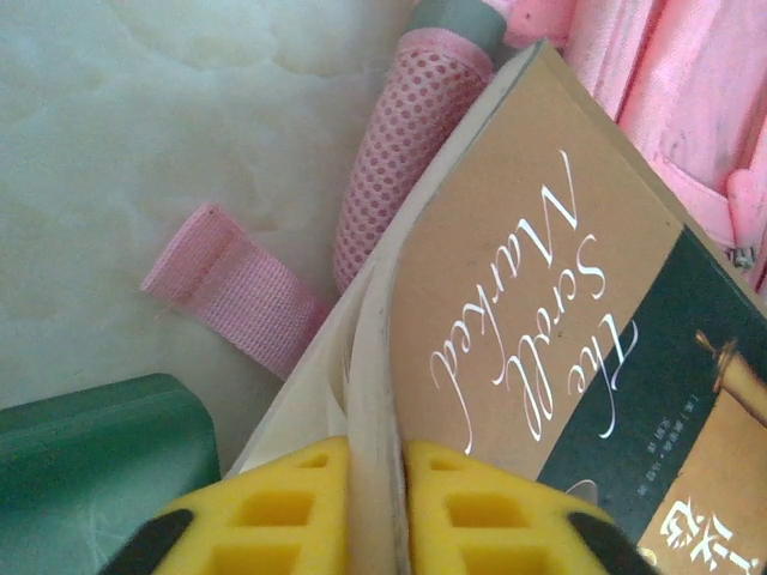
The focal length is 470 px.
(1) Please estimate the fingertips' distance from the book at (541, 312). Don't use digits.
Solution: Five centimetres
